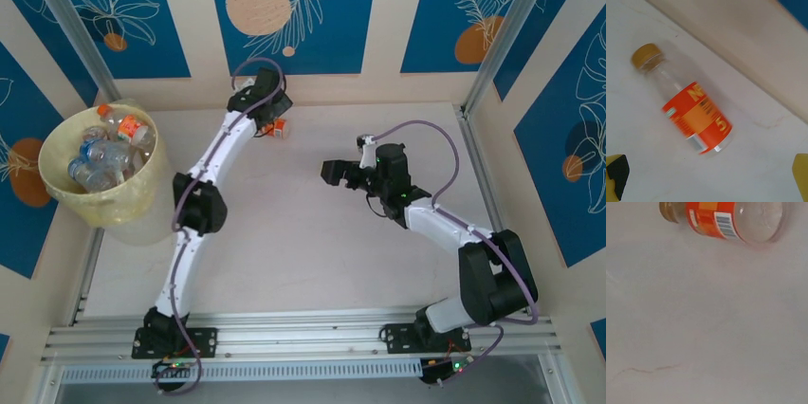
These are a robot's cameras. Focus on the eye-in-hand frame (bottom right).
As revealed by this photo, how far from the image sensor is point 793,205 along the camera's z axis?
40.2cm

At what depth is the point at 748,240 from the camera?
382 mm

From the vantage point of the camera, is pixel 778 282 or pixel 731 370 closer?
pixel 731 370

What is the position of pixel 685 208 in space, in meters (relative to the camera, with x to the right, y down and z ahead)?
(-0.023, -0.096, 0.420)

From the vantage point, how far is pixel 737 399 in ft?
0.995

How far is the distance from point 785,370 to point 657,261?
232mm

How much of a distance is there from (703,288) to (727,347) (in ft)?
0.271

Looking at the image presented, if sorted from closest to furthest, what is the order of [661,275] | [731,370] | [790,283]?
1. [731,370]
2. [790,283]
3. [661,275]

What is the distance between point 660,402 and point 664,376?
27 millimetres

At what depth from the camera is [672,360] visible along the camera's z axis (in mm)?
364

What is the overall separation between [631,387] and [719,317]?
0.107 metres

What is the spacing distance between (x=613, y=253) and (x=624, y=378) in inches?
8.45

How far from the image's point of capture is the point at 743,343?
0.333m

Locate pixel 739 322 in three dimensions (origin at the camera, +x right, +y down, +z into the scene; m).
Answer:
(0.028, 0.017, 0.349)

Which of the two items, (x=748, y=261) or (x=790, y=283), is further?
(x=748, y=261)

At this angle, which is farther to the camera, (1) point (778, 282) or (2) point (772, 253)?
(2) point (772, 253)

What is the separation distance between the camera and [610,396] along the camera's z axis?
38.0 cm

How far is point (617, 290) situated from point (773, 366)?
247mm

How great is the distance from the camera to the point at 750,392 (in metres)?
0.301

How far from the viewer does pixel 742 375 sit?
0.315 m

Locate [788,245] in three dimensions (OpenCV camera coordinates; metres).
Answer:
(0.074, -0.051, 0.374)

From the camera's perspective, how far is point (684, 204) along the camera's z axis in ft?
1.386

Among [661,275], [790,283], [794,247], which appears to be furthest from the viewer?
[661,275]
